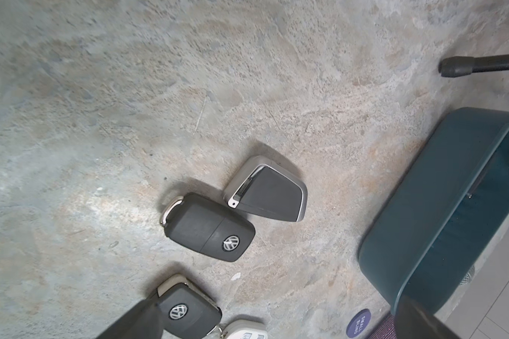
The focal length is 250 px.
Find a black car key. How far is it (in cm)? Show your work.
Position in the image: (204, 225)
Opposite edges: (166, 209), (248, 245)
Apparent size = sqrt((248 - 166)^2 + (245 - 209)^2) = 90 px
Physical size ≈ 6.4 cm
Depth = focal length * physical size / apparent size = 250 * 6.4 / 90 = 17.8 cm
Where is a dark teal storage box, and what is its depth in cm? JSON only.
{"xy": [462, 186], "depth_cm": 23.5}
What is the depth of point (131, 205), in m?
0.155
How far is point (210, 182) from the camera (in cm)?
17.6
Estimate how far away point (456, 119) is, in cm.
27.2
